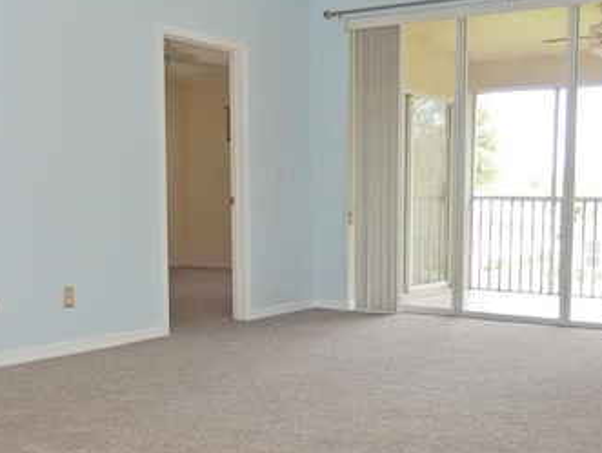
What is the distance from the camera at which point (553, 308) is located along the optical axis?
20.2 ft

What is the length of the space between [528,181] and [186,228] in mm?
5680

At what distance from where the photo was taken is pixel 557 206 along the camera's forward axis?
19.8 feet

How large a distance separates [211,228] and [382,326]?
5250 millimetres

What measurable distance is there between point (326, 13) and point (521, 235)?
260 centimetres

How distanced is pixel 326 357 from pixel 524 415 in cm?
151

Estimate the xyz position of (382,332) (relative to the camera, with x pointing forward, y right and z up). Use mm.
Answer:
(5375, 561, -722)

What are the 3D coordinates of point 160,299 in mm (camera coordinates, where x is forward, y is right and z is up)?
(5329, -919, -486)

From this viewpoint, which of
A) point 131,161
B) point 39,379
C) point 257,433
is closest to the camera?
point 257,433

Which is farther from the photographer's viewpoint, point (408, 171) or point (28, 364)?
point (408, 171)

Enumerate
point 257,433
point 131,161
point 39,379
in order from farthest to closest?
point 131,161
point 39,379
point 257,433

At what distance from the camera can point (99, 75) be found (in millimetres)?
4913

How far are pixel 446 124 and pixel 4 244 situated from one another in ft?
11.5

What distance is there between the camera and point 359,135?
642cm

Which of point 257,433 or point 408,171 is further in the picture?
point 408,171

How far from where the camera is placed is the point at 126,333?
5082 mm

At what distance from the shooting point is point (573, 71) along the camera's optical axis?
18.0 feet

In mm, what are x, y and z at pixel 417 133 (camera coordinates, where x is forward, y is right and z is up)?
(6471, 951, 750)

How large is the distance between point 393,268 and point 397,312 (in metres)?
0.35

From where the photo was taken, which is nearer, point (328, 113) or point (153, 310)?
point (153, 310)

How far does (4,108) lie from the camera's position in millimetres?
4410

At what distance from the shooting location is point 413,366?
13.9 ft

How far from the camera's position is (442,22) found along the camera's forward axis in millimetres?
6204
